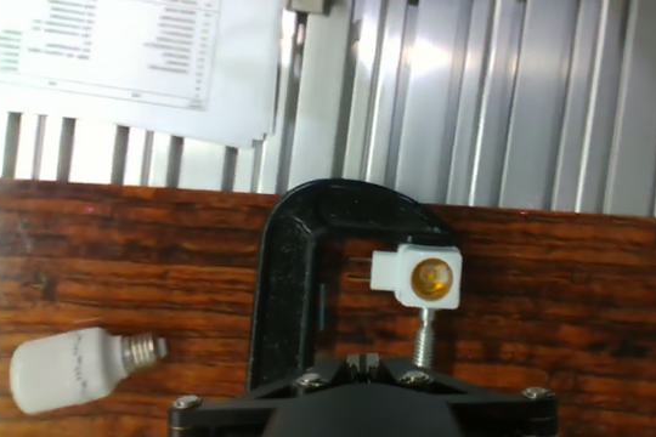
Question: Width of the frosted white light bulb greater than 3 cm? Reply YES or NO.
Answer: YES.

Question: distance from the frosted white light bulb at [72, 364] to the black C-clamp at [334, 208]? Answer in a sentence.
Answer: My estimate is 20.0 cm.

